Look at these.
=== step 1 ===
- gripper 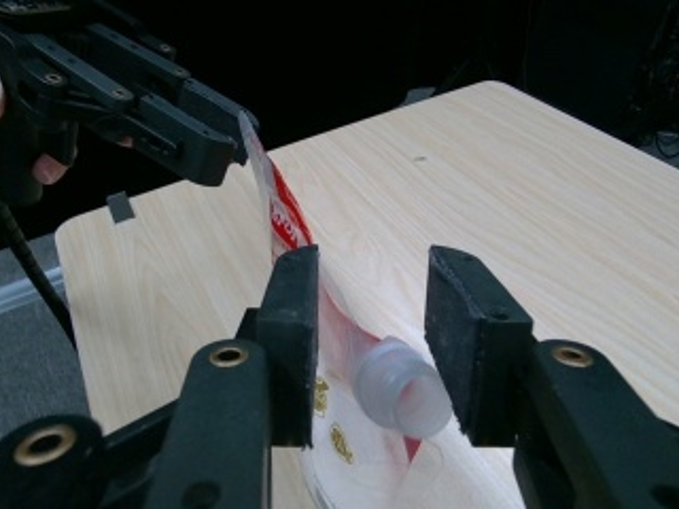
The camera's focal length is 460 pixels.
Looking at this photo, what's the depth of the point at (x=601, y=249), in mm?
410
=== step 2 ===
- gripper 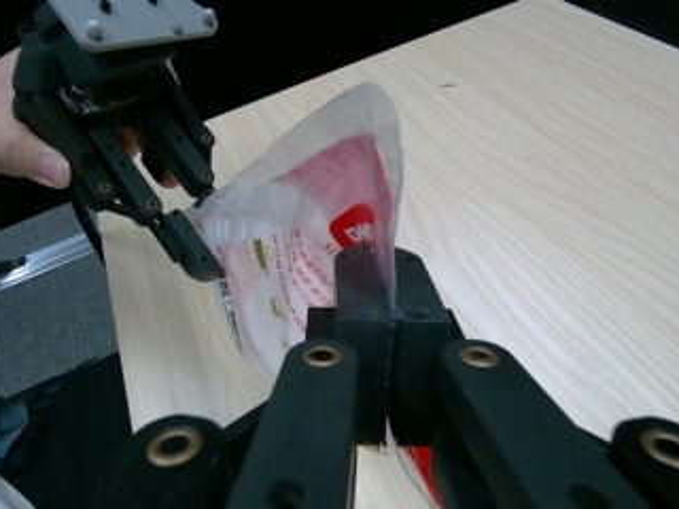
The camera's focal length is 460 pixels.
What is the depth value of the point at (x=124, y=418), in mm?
388
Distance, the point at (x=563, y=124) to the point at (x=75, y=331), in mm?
1138
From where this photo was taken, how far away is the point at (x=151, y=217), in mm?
223
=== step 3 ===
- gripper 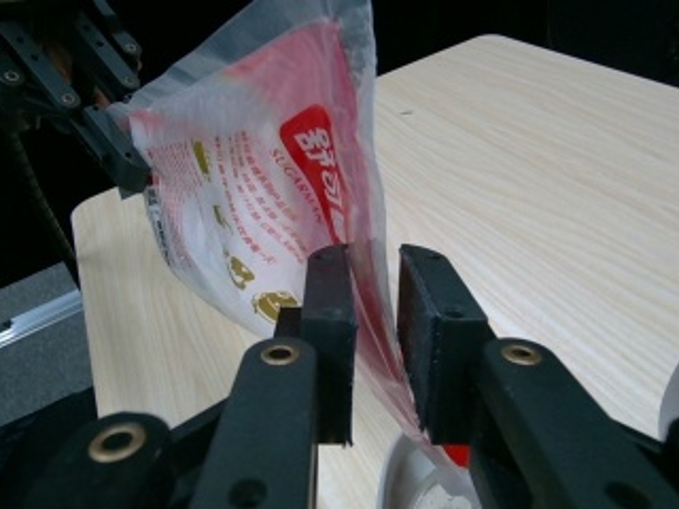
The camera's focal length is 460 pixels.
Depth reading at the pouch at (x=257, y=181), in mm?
157
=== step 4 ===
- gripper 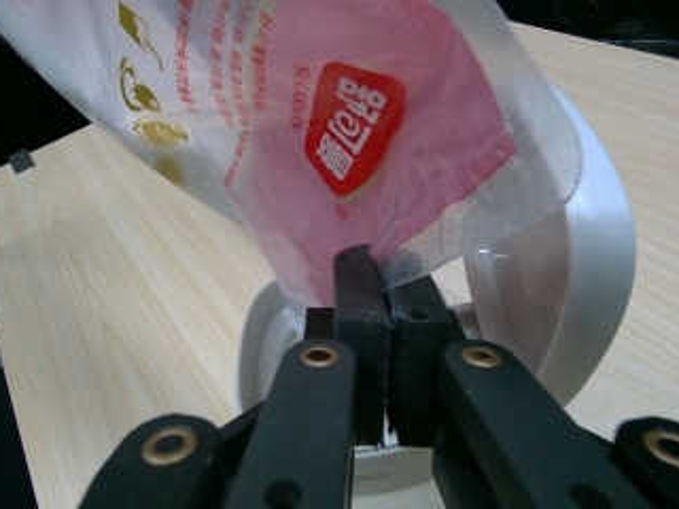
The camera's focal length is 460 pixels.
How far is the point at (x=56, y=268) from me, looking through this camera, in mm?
366
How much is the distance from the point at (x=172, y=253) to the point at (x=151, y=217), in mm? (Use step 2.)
20
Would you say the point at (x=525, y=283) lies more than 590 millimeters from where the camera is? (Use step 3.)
nope
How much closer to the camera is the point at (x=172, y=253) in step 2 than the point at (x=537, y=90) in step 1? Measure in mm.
1271
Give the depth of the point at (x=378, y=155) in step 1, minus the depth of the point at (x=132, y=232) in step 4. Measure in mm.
144
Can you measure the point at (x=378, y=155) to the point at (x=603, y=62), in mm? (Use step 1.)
1220
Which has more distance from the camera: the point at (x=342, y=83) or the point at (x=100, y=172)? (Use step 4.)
point at (x=100, y=172)
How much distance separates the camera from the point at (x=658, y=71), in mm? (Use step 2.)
453
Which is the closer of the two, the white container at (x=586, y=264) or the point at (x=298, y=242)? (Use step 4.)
white container at (x=586, y=264)
